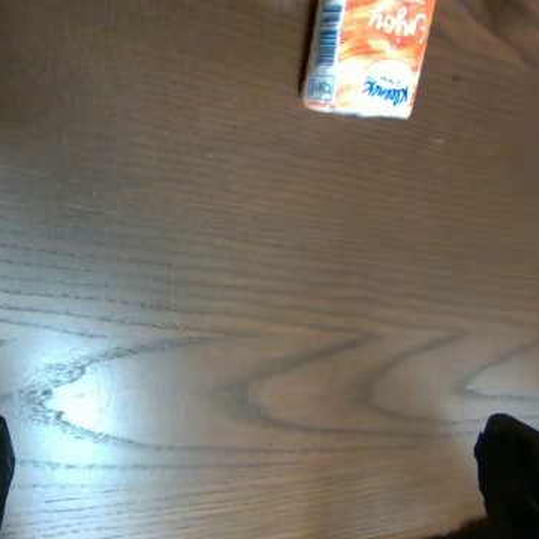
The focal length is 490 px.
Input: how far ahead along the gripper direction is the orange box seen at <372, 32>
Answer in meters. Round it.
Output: 0.18
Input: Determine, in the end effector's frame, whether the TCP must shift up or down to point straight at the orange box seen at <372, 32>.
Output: up
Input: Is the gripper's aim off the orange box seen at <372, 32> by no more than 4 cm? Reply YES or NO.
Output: NO
